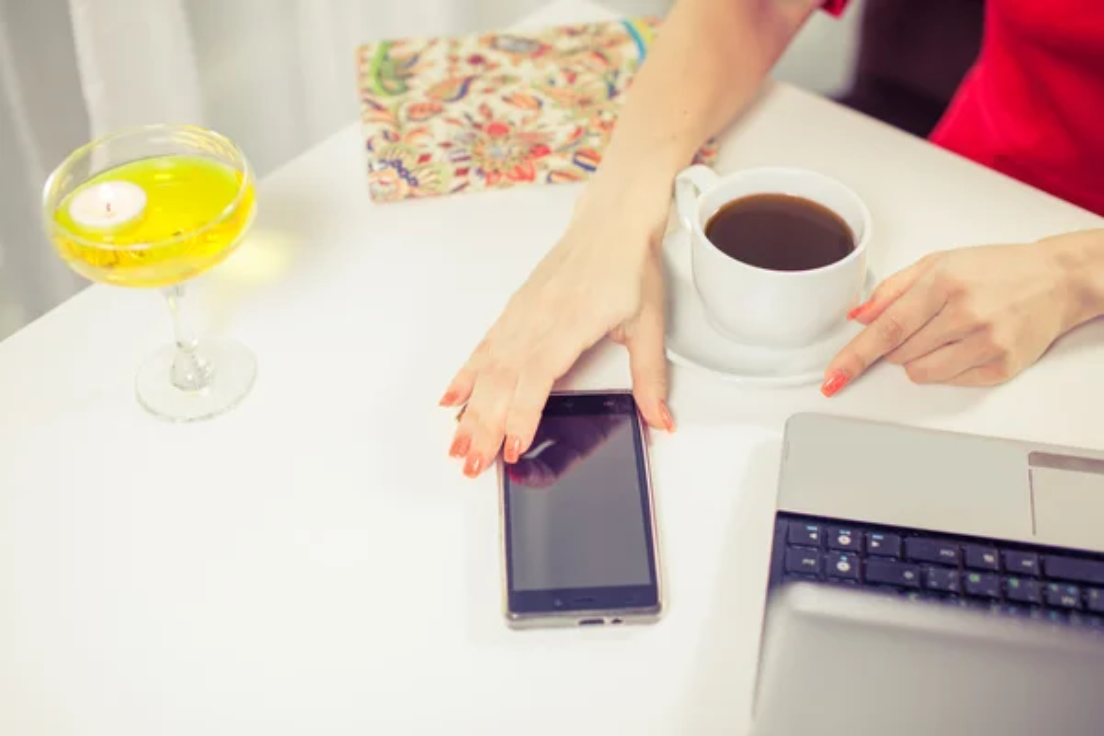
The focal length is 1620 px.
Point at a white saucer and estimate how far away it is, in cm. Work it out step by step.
Pixel: (735, 354)
Edges: (667, 304), (823, 374)
Apparent span = √((823 − 667)² + (374 − 304)²) = 171 px
True span ≈ 9.6 cm
Distance from the camera = focal length × true span ÷ apparent span = 1620 × 9.6 ÷ 171 = 90.9 cm
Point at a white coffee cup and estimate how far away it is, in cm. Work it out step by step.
Pixel: (764, 287)
Edges: (687, 170), (834, 330)
Apparent span = √((834 − 687)² + (330 − 170)²) = 217 px
True span ≈ 11.8 cm
Distance from the camera = focal length × true span ÷ apparent span = 1620 × 11.8 ÷ 217 = 88.1 cm
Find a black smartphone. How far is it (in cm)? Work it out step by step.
Pixel: (582, 517)
Edges: (575, 624), (589, 392)
Apparent span = √((589 − 575)² + (624 − 392)²) = 232 px
True span ≈ 11.9 cm
Distance from the camera = focal length × true span ÷ apparent span = 1620 × 11.9 ÷ 232 = 83.1 cm
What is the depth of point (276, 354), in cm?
93.0
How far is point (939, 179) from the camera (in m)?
1.015
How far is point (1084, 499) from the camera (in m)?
0.818
